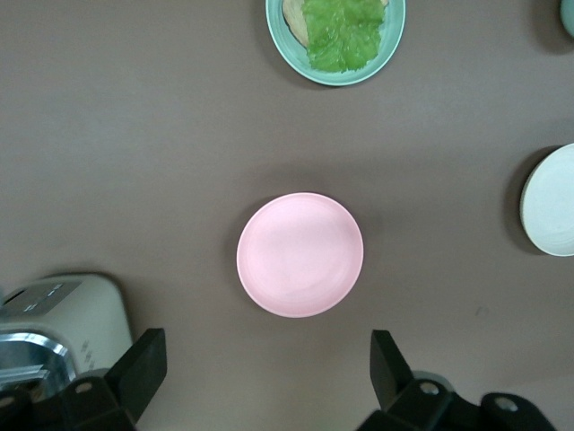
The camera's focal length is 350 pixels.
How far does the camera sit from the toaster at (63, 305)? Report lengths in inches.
About 16.1 inches.
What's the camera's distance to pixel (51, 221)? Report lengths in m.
That's 0.494 meters.
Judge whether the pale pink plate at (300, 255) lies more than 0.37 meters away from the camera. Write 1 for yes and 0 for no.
1
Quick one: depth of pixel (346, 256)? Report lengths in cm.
It's roughly 56.5 centimeters from the lens.
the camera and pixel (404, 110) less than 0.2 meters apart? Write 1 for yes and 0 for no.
0
